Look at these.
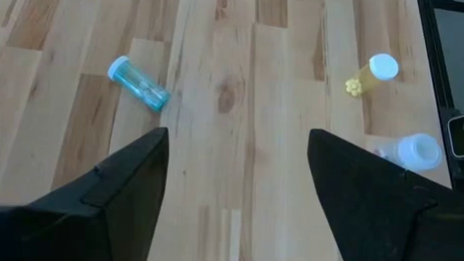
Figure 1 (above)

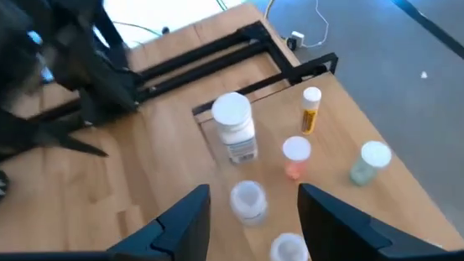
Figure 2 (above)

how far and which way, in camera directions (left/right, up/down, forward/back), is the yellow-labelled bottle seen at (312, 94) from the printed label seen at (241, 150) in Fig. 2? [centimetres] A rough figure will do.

Right by 7 cm; up by 6 cm; back by 2 cm

